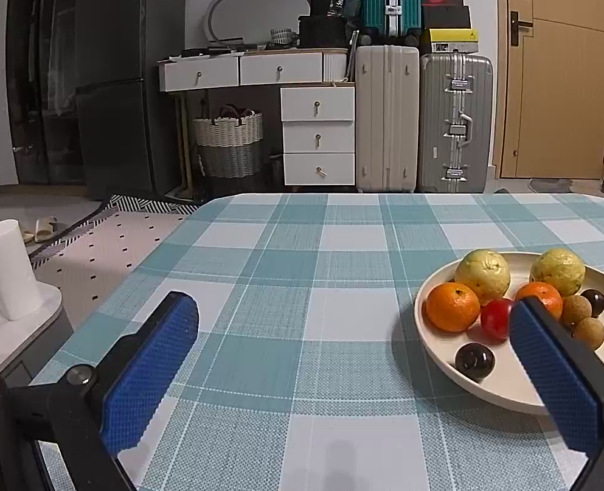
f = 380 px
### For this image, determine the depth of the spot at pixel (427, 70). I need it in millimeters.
Around 1471 mm.

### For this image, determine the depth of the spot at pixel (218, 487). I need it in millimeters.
Around 167 mm.

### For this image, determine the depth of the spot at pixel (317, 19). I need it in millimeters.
Around 1486 mm.

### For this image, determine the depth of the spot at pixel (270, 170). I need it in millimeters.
Around 1891 mm.

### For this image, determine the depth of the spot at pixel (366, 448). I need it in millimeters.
Around 187 mm.

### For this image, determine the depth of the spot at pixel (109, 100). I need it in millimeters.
Around 1699 mm.

